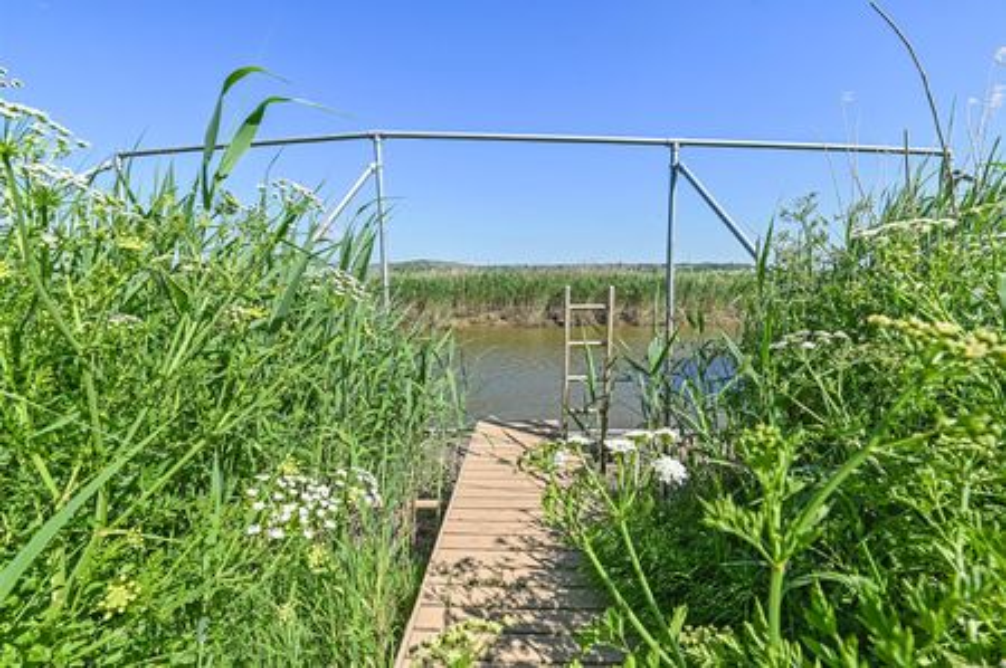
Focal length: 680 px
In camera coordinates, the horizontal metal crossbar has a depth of 5.08 meters.
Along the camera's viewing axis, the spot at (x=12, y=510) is 1.99 meters out.
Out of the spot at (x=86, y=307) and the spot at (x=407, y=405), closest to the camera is the spot at (x=86, y=307).
